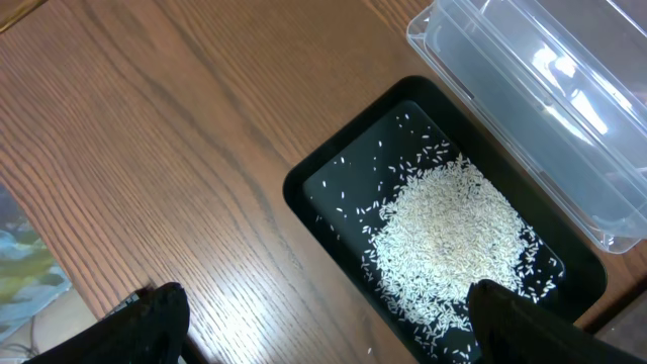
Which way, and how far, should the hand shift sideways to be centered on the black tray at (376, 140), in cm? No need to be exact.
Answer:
right by 5 centimeters
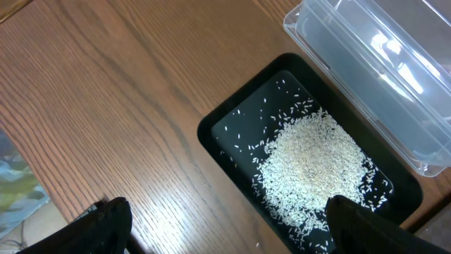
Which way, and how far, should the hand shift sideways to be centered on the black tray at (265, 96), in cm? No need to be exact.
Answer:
right by 6 centimeters
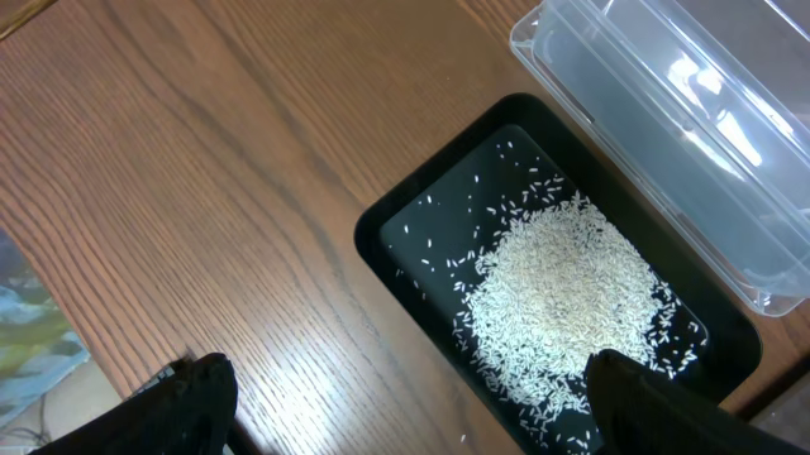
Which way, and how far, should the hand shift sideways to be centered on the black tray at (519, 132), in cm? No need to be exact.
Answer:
right by 10 centimeters
